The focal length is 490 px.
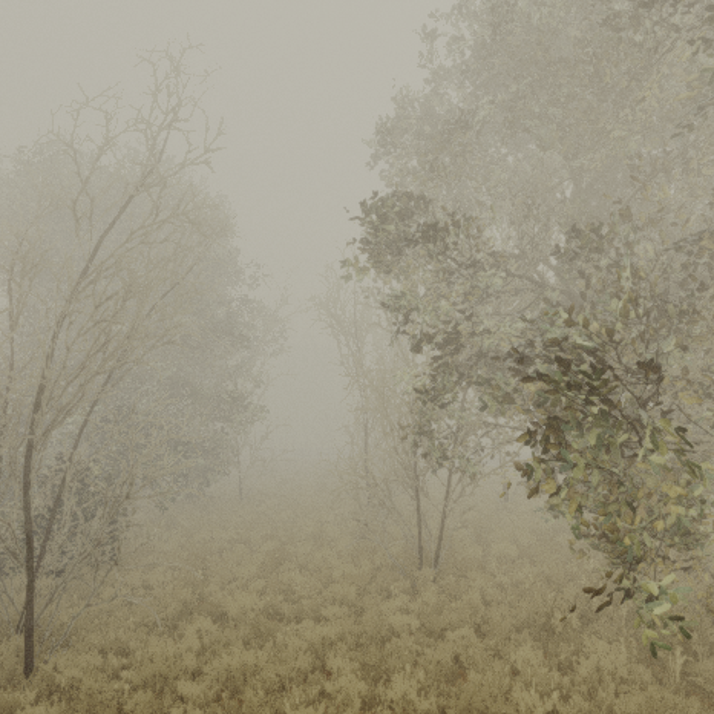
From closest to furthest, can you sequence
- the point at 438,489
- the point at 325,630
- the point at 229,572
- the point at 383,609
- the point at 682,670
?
the point at 682,670 < the point at 325,630 < the point at 383,609 < the point at 229,572 < the point at 438,489

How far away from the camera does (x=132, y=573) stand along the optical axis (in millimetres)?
12577

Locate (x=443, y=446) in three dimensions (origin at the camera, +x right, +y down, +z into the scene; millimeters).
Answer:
(2037, 2049, 11084)

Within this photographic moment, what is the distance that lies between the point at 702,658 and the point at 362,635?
5138 mm

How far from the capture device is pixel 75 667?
26.4ft

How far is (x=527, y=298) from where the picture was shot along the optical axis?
1150 centimetres

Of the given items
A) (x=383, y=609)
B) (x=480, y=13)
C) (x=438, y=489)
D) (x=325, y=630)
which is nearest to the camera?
(x=325, y=630)

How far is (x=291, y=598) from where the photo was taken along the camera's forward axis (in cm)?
1074

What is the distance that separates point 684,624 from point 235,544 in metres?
12.6

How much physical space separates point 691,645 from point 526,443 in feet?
13.5

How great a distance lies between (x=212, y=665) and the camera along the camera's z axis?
7.95 metres

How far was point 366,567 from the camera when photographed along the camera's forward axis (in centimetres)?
1133

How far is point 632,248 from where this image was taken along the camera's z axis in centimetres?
698

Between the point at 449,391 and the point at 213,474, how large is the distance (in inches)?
646

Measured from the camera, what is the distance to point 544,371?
20.1 ft

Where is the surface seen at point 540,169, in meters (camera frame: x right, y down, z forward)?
(4.35, -4.41, 11.12)

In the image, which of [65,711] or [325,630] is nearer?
[65,711]

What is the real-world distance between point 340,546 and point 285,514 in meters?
4.79

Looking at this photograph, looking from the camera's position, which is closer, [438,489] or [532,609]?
[532,609]

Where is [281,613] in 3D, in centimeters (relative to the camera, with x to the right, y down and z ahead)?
(-147, 519, 1013)

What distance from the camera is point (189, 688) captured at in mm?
7208

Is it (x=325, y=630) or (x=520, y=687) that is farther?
(x=325, y=630)

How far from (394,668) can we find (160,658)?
11.4 feet
